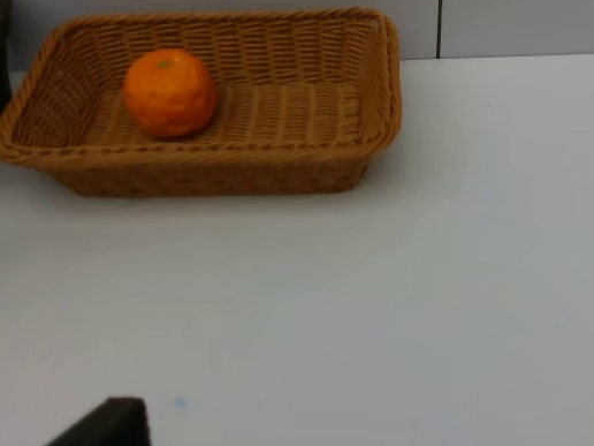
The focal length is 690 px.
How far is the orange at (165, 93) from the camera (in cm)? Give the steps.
Physical size ≈ 7.3 cm
Opposite edges: (123, 93), (215, 93)
Size in pixels = 215 - 123 = 92 px
Distance = focal length * physical size / size in pixels = 690 * 7.3 / 92 = 54.8 cm
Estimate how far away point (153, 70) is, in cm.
56.2
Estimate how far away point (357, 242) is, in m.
0.518
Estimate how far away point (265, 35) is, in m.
0.605
